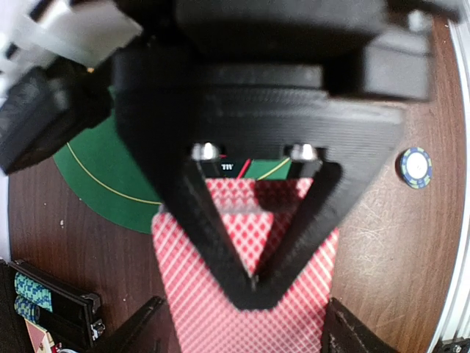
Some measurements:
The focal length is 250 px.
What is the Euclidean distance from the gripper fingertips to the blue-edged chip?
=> Approximately 9.1 inches
